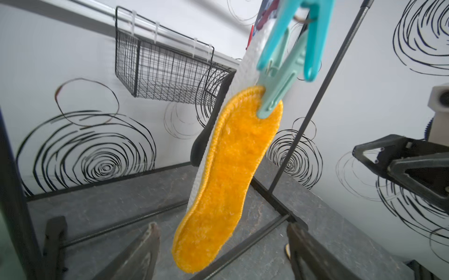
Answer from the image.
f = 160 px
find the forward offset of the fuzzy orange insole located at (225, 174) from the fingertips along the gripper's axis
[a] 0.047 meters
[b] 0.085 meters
[a] 0.047 meters

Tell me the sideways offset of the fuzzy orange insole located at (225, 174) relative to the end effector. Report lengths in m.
0.002 meters to the right.

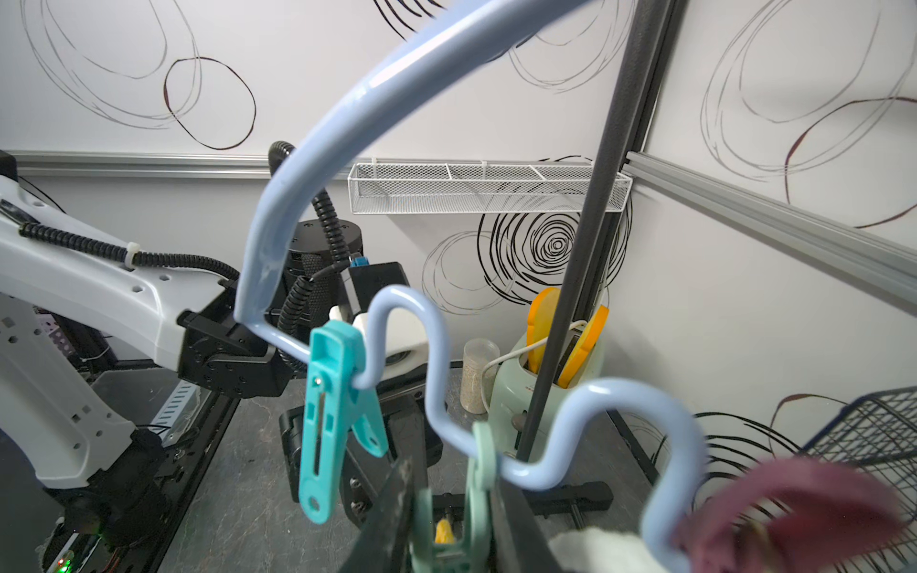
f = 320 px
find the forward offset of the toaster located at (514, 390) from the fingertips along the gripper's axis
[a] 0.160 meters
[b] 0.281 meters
[b] 0.281 meters

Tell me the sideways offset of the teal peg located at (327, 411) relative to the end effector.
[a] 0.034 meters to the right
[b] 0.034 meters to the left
[b] 0.034 meters to the left

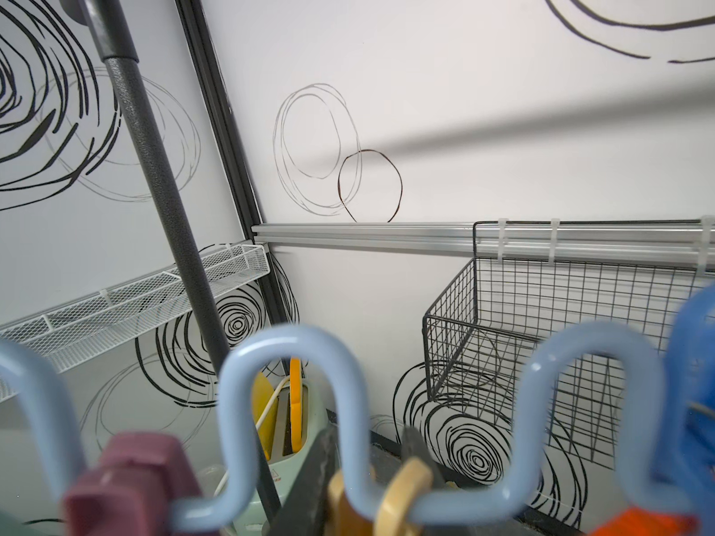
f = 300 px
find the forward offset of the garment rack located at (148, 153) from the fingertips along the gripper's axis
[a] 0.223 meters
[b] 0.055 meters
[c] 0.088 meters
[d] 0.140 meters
[d] 0.140 meters

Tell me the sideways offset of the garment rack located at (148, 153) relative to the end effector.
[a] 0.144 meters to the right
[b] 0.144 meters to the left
[b] 0.144 meters to the left

